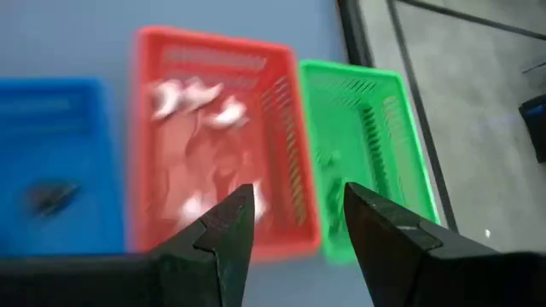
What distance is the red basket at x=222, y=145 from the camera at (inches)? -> Around 9.1 inches
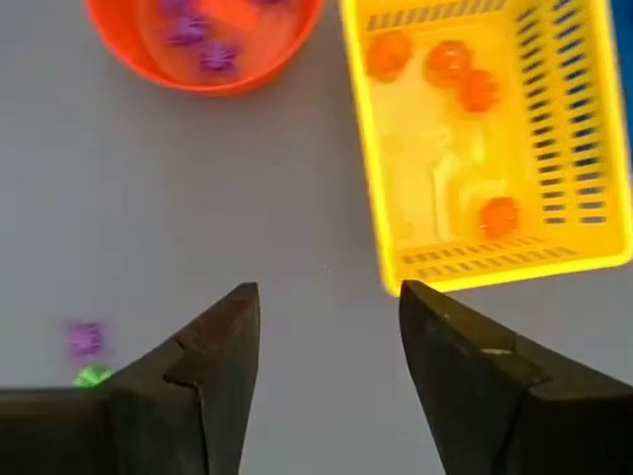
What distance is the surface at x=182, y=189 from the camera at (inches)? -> Around 9.5 inches
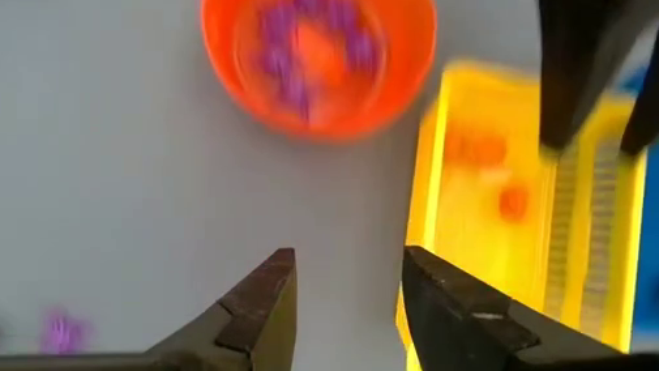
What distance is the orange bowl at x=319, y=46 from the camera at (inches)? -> Around 9.9 inches
